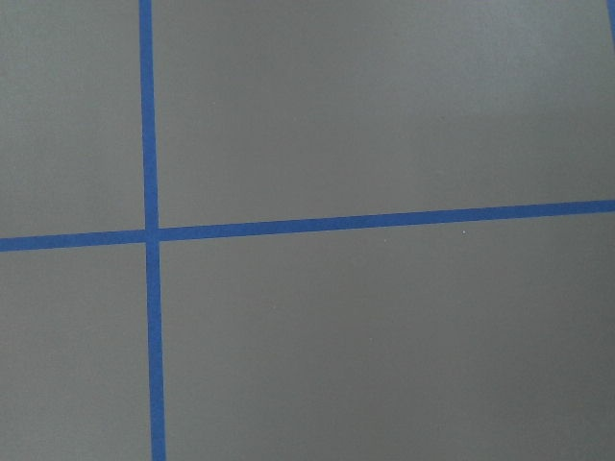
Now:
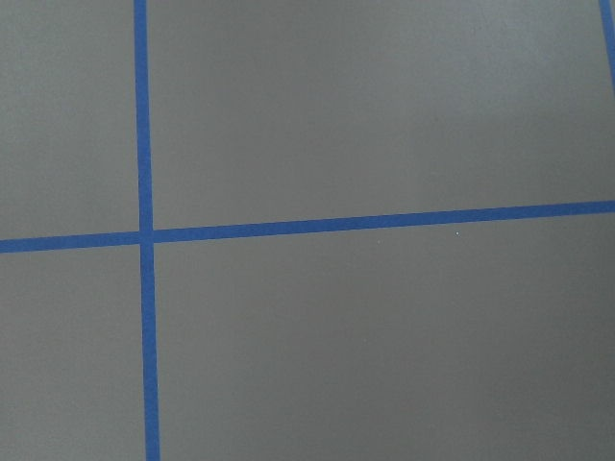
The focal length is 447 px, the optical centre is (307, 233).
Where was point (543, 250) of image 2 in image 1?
[550, 249]
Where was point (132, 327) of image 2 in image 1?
[137, 326]
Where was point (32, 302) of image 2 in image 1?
[37, 300]
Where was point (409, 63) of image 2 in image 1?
[416, 61]
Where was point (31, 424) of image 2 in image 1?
[37, 423]
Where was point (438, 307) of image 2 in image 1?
[444, 306]
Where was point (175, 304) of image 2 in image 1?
[181, 303]
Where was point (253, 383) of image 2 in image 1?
[258, 382]
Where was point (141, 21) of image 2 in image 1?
[147, 19]
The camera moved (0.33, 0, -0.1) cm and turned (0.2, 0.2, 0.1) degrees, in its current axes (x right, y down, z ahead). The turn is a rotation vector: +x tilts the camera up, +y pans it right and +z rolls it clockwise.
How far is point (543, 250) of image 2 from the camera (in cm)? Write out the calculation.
Same point in image 1: (550, 249)
Lens distortion: small
With the camera's turn undone = (550, 249) rotated by (-0.2, -0.2, -0.1) degrees = (548, 250)
Parallax in x = 548 - 543 = 5 px, too small to triangulate
Depth: about 36.1 cm
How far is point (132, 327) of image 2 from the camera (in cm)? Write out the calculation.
Same point in image 1: (137, 326)
Lens distortion: small
With the camera's turn undone = (137, 326) rotated by (-0.2, -0.2, -0.1) degrees = (135, 328)
Parallax in x = 135 - 132 = 3 px, too small to triangulate
Depth: about 33.5 cm
